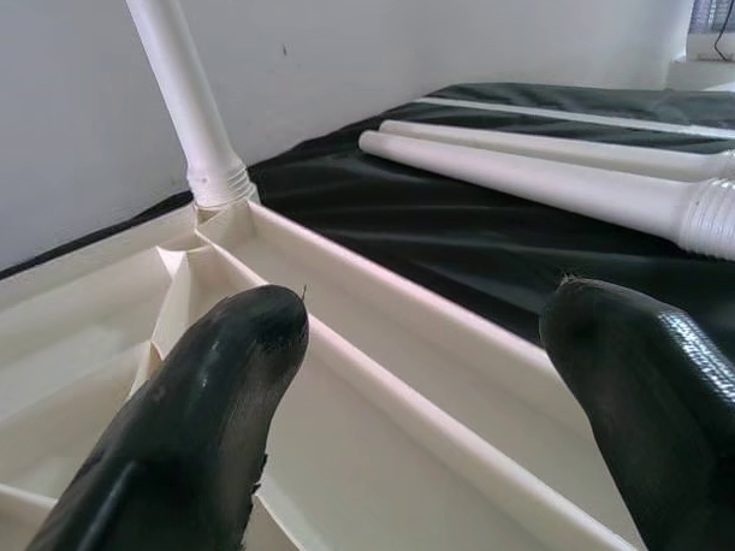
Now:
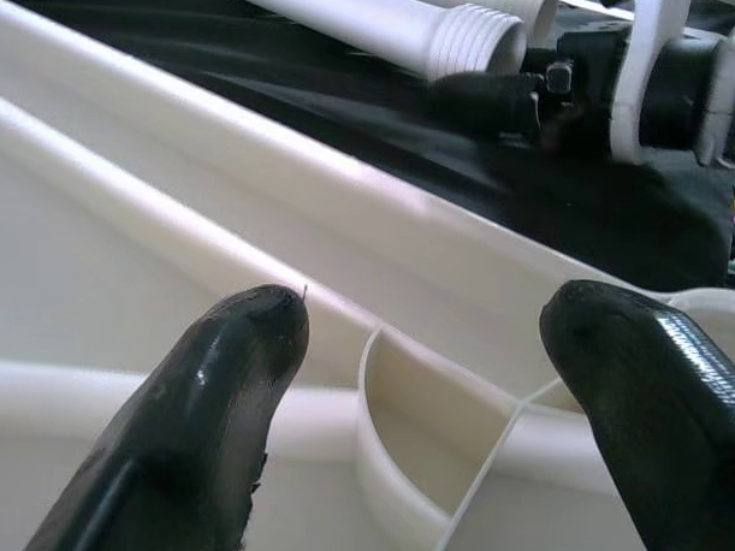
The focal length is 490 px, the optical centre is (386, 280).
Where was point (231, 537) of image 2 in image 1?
on the gripper
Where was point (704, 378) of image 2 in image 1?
on the gripper
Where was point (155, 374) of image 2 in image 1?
on the gripper
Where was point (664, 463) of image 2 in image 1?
on the gripper
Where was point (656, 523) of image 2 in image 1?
on the gripper
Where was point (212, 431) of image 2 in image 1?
on the gripper
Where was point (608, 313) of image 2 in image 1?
on the gripper
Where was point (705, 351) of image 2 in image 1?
on the gripper
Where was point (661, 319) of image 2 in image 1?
on the gripper
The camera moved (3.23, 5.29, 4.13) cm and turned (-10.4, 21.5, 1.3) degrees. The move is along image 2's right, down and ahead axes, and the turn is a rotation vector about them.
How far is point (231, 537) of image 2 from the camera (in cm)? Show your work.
Same point in image 1: it moves with the camera, so can't triangulate
Depth ≈ 6.7 cm
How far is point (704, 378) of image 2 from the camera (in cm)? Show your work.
Same point in image 1: it moves with the camera, so can't triangulate
Depth ≈ 6.2 cm
